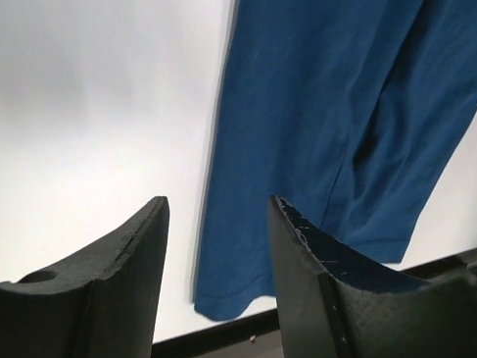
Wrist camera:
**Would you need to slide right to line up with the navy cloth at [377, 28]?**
yes

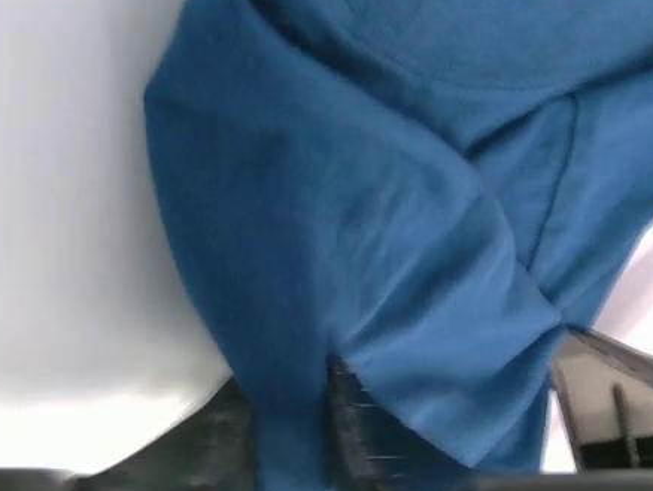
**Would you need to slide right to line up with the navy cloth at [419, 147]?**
yes

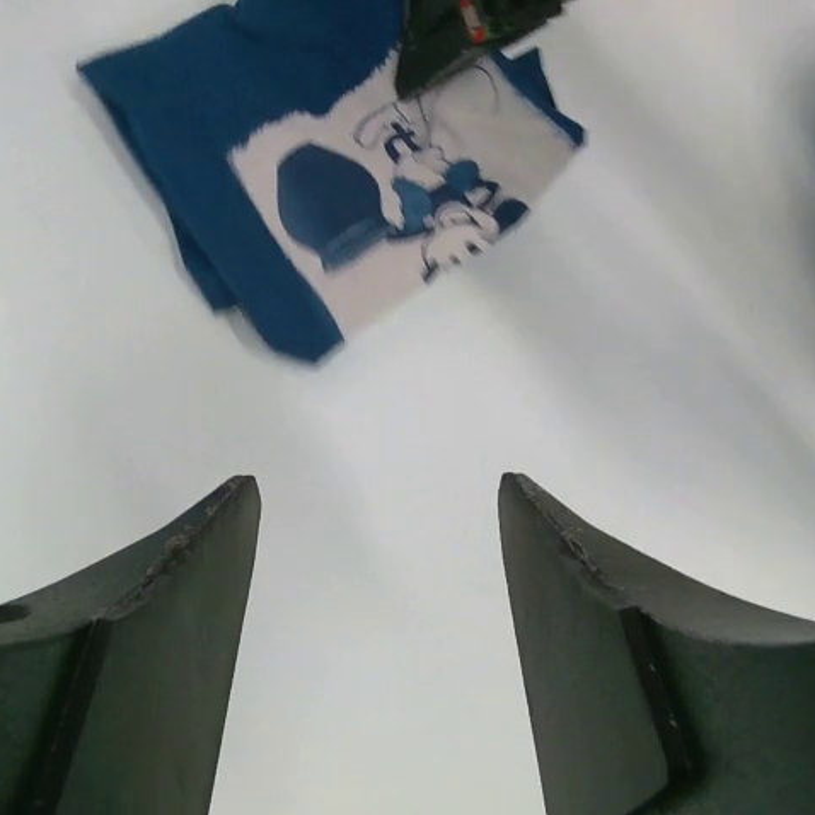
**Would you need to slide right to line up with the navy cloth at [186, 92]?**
no

